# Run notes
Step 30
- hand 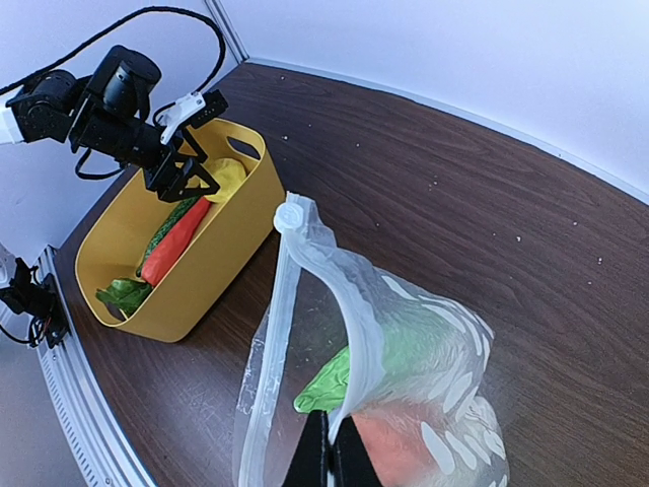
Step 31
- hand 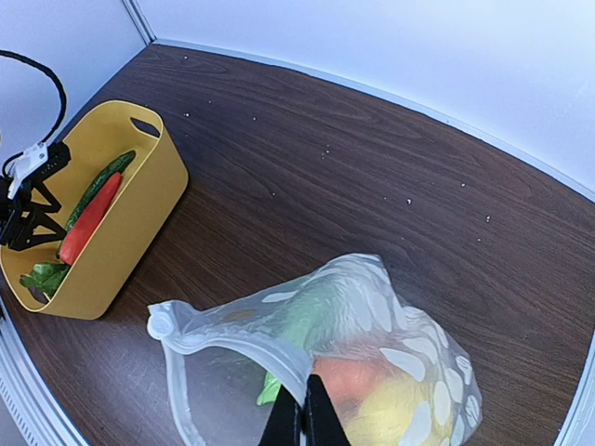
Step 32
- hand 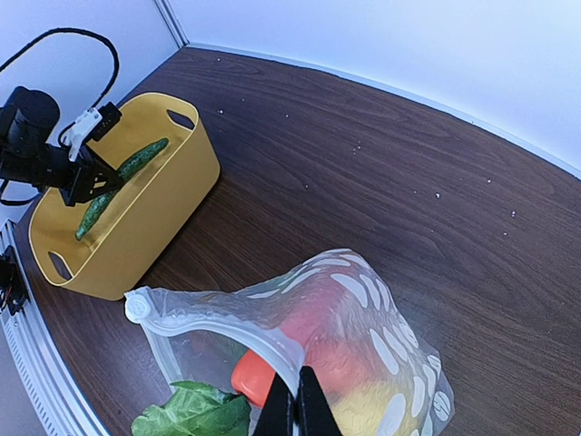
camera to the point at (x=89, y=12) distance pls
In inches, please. I'd say 21.3 inches.
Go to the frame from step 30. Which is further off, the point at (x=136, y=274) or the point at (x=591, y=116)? The point at (x=136, y=274) sits farther back.
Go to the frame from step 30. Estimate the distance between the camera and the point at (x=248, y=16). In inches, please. I'd estimate 26.9 inches.
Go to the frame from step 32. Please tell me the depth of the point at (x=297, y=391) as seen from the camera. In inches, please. Looks like 3.1 inches.
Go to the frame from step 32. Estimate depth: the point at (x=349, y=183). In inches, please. Estimated at 16.4 inches.
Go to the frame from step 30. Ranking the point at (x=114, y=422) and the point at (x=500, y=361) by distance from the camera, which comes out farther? It's the point at (x=114, y=422).
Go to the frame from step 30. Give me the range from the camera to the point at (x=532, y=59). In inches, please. It's 14.1 inches away.
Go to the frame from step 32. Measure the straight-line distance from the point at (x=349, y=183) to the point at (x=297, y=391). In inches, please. Straight line: 14.2 inches.
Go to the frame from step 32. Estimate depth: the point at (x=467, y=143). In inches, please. Estimated at 16.2 inches.
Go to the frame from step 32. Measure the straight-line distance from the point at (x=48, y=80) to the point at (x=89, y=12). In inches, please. I get 7.9 inches.
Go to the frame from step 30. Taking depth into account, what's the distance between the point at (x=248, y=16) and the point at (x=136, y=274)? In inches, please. About 24.7 inches apart.
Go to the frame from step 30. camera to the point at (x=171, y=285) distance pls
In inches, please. Depth: 14.1 inches.
